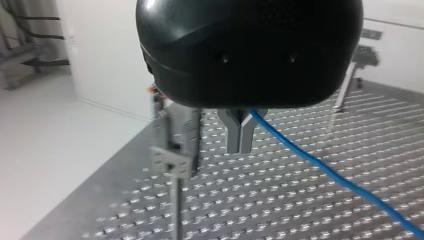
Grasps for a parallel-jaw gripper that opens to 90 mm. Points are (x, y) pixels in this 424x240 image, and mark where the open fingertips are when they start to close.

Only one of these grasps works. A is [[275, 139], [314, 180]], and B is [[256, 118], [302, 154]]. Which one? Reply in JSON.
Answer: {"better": "A", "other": "slips"}

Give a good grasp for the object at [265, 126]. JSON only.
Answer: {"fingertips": [[251, 129], [318, 175]]}

